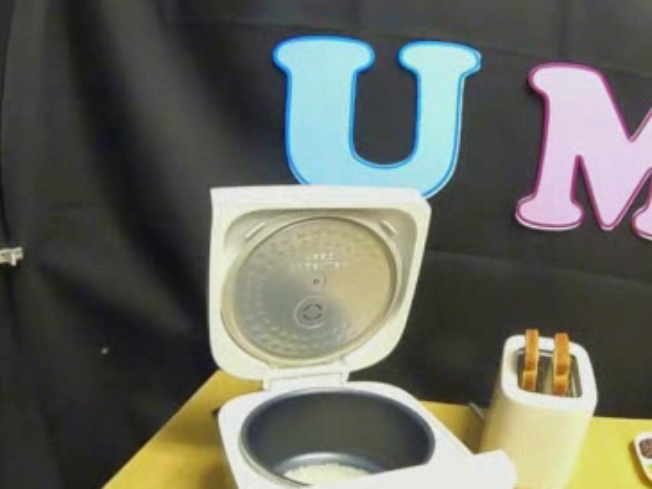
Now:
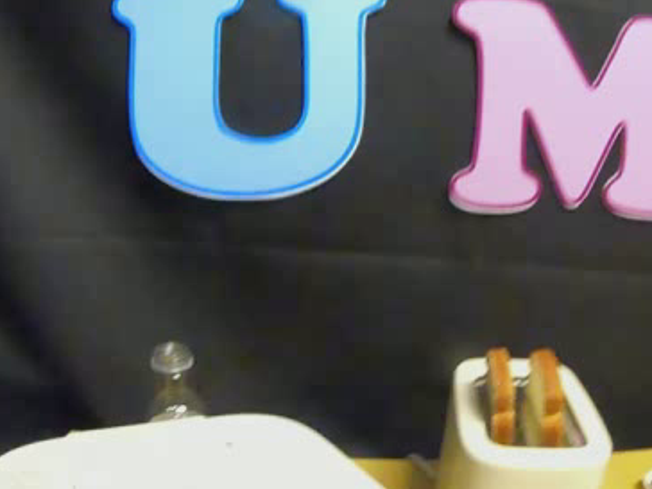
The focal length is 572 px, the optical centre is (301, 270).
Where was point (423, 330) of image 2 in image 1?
[487, 311]
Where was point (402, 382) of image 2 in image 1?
[469, 347]
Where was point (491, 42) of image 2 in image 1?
[556, 102]
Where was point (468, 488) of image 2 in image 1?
[503, 426]
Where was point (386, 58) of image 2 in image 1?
[476, 110]
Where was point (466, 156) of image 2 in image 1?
[530, 187]
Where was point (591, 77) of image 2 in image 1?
[631, 132]
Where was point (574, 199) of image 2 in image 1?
[609, 224]
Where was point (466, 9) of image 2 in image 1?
[539, 75]
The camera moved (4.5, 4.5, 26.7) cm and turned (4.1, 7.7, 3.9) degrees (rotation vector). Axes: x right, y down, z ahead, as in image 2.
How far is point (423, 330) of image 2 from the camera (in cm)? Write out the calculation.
In image 1: (487, 311)
Lens distortion: too large to triangulate
Depth by eye ≈ 69.5 cm
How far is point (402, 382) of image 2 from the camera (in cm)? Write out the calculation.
In image 1: (469, 347)
Lens distortion: too large to triangulate
Depth by eye ≈ 71.2 cm
